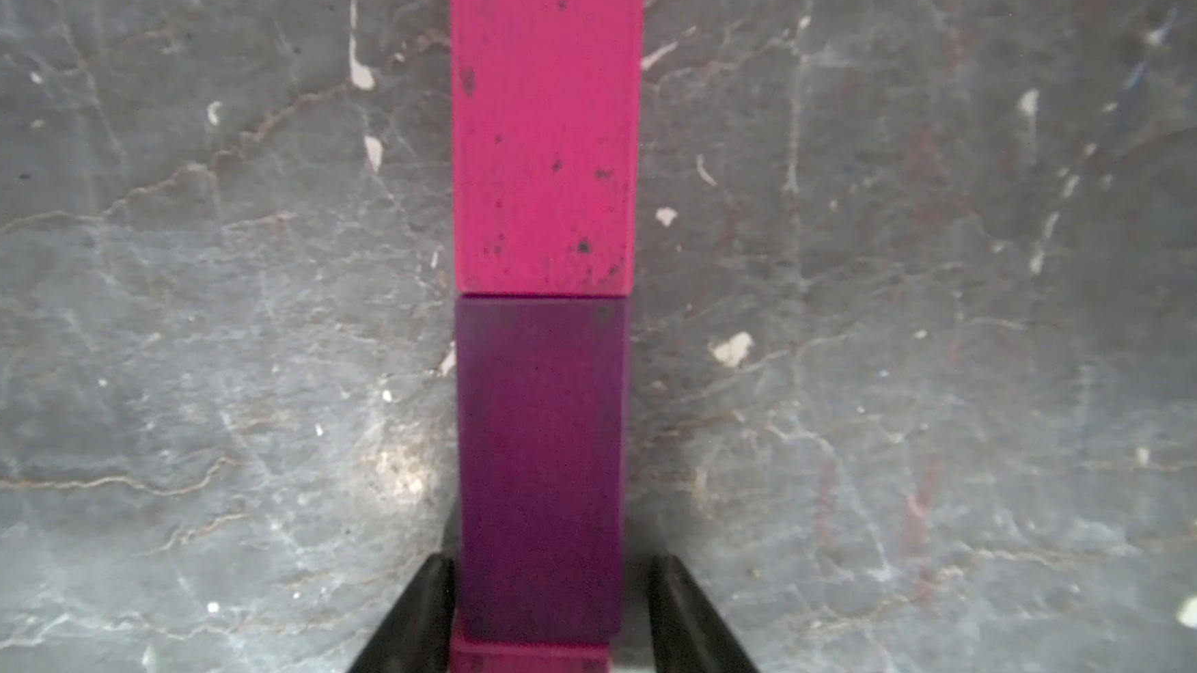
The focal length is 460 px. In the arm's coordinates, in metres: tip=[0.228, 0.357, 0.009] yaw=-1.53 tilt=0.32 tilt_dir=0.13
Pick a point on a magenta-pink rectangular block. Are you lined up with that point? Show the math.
Magenta-pink rectangular block: at (543, 100)
Where the gripper would land: (560, 575)
Gap right in the picture ~ -0.003 m
Gap up in the picture ~ 0.083 m
Picture right, in the arm's axes = (cos(yaw), sin(yaw)) = (cos(-1.53), sin(-1.53)) = (0.041, -0.999)
Picture up, in the arm's axes = (-sin(yaw), cos(yaw)) = (0.999, 0.041)
Move = gap right * picture right + gap up * picture up = -0.003 * (0.041, -0.999) + 0.083 * (0.999, 0.041) = (0.083, 0.006) m
Target = tip + move = (0.228, 0.357) + (0.083, 0.006) = (0.311, 0.363) m
Length of the move = sqrt(0.083**2 + 0.006**2) = 0.083 m
Lined up (within 0.02 m)? 0.083 >= 0.02, so no
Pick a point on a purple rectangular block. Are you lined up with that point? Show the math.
Purple rectangular block: at (540, 470)
Where the gripper would land: (560, 575)
Gap right in the picture ~ -0.003 m
Gap up in the picture ~ 0.028 m
Picture right, in the arm's axes = (cos(yaw), sin(yaw)) = (cos(-1.53), sin(-1.53)) = (0.041, -0.999)
Picture up, in the arm's axes = (-sin(yaw), cos(yaw)) = (0.999, 0.041)
Move = gap right * picture right + gap up * picture up = -0.003 * (0.041, -0.999) + 0.028 * (0.999, 0.041) = (0.028, 0.004) m
Target = tip + move = (0.228, 0.357) + (0.028, 0.004) = (0.256, 0.361) m
Length of the move = sqrt(0.028**2 + 0.004**2) = 0.028 m
Lined up (within 0.02 m)? 0.028 >= 0.02, so no
